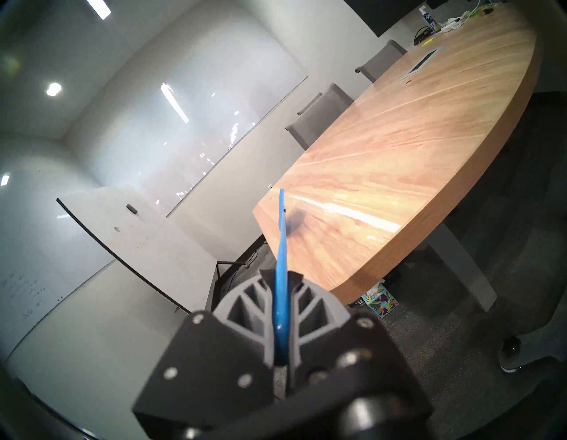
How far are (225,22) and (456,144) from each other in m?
3.467

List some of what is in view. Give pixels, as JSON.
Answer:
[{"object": "blue fly swatter", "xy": [282, 260]}, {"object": "tiny dark bug", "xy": [408, 81]}]

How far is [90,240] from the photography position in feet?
5.422

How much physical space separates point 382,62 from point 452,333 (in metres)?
1.616

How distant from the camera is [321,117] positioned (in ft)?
4.607

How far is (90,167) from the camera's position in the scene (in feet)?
8.027

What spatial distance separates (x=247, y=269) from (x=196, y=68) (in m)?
2.672

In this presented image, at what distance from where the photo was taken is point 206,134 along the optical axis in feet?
8.799

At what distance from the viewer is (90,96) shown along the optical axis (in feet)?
7.187

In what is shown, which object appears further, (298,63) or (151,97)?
(298,63)

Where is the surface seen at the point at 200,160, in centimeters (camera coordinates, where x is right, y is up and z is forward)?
(-105.4, 75.2, 273.0)

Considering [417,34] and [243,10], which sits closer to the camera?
[417,34]

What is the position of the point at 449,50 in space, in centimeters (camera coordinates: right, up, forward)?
(55.9, 55.9, 55.9)

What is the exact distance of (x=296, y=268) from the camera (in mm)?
353

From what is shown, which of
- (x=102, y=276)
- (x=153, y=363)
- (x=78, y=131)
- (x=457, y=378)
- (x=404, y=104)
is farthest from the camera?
(x=78, y=131)

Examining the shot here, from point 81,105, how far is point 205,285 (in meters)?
2.765

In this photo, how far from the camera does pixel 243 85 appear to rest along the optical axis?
2.659 m

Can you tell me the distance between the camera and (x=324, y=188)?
524 millimetres
